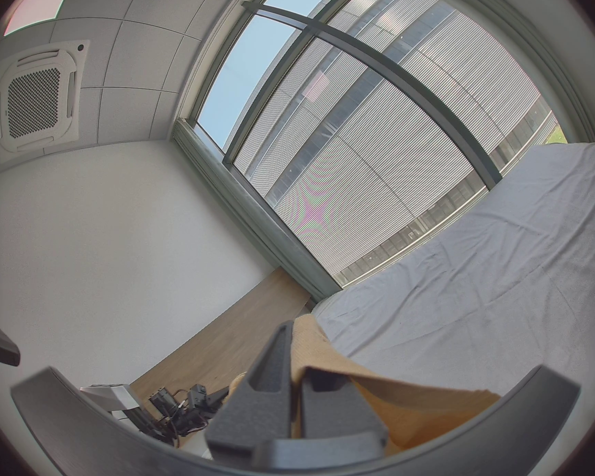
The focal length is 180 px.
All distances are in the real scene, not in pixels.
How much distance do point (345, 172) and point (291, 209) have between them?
56.6 cm

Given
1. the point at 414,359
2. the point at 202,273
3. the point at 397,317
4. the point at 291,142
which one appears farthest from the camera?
the point at 291,142

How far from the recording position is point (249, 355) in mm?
973

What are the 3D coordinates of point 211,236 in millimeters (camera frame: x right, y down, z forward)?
(-740, -12, 1437)

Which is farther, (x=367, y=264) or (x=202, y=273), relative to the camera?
(x=367, y=264)

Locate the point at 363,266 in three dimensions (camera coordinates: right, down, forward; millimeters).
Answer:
(518, 228, 1354)

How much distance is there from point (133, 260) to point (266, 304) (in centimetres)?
99.9

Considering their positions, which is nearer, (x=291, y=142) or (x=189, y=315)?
(x=189, y=315)

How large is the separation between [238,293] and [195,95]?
223.1cm

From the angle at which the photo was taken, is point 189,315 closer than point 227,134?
Yes

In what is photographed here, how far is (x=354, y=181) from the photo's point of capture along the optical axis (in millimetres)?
1192

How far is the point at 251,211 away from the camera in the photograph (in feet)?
4.869

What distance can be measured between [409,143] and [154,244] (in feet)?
6.190

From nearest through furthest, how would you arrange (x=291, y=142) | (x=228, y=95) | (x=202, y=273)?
(x=202, y=273) < (x=291, y=142) < (x=228, y=95)

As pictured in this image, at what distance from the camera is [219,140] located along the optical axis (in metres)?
1.713

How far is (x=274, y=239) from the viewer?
1.474 metres

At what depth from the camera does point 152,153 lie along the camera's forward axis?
59.15 inches

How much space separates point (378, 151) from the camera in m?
1.044

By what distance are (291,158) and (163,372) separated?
1.666m

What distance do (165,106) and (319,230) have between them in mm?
2141

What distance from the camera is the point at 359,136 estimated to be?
1.068 metres

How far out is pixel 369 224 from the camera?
1234mm

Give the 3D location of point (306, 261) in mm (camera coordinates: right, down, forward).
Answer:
(77, 192, 1451)
